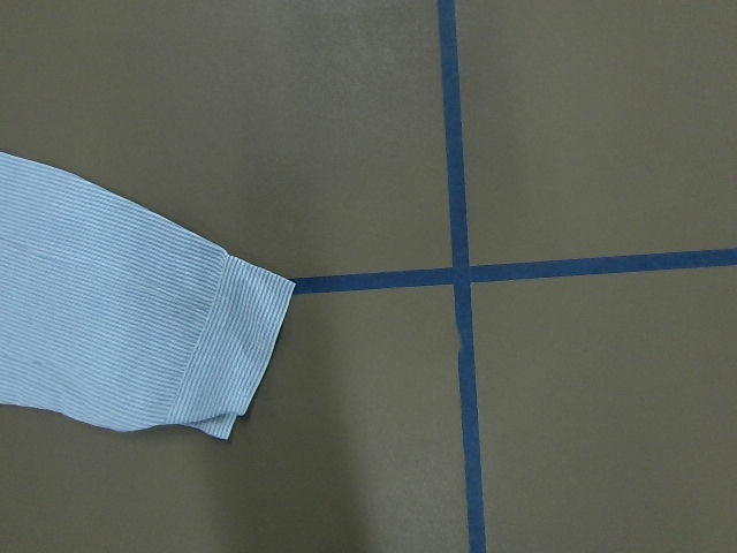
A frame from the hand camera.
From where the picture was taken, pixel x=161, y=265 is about 12.6 in away.
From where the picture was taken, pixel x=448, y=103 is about 12.4 in away.
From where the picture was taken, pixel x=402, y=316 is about 12.6 in away.
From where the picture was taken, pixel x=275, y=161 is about 12.6 in away.
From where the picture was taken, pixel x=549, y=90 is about 12.3 in away.
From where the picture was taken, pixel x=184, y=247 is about 12.5 in away.
